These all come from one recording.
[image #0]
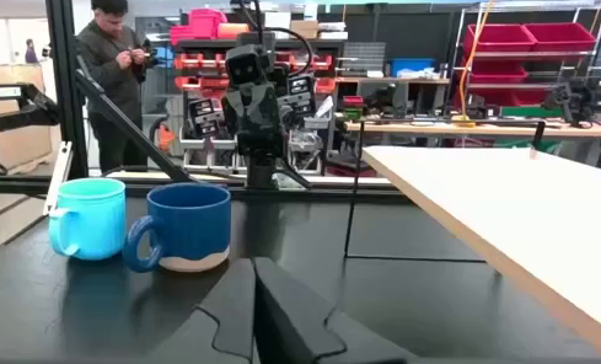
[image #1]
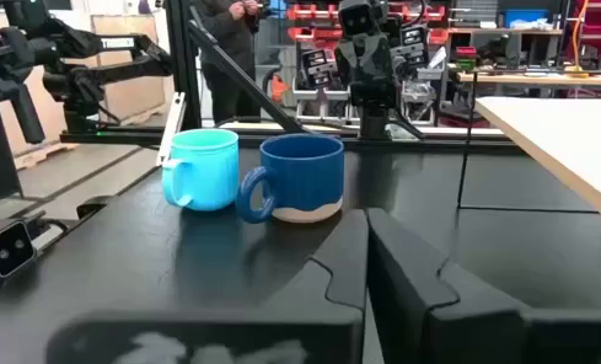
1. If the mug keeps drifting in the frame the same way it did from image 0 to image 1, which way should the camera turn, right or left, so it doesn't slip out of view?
right
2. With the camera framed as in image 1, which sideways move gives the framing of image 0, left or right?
right
